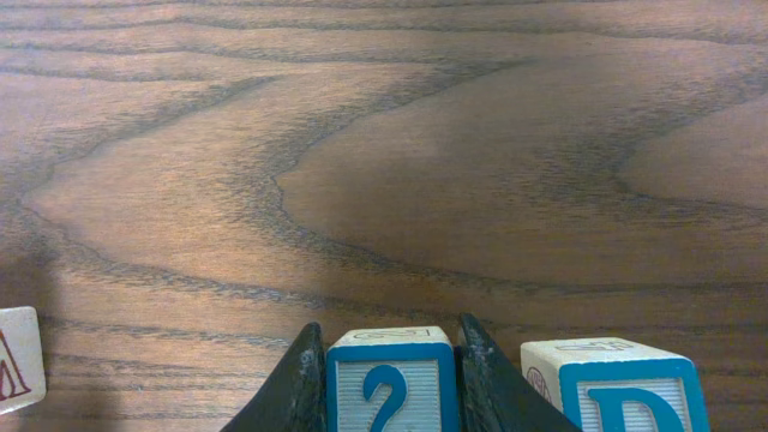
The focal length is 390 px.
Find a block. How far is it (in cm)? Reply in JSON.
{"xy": [390, 367], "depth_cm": 8.4}
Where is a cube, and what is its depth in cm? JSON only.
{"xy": [22, 373], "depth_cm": 11.7}
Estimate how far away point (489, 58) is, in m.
0.131
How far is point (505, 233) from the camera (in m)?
0.120
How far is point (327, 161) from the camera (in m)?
0.128
